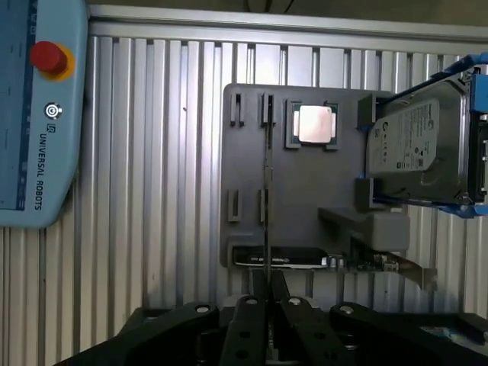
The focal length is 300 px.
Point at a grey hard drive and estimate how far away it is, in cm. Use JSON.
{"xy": [418, 146], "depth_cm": 26.3}
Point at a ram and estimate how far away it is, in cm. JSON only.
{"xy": [266, 175], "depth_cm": 35.3}
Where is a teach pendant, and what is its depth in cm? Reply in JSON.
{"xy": [38, 113], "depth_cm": 30.6}
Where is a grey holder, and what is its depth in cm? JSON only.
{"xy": [251, 153], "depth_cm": 35.4}
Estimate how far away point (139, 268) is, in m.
0.357
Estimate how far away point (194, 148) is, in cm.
35.9
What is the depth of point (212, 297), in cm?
36.5
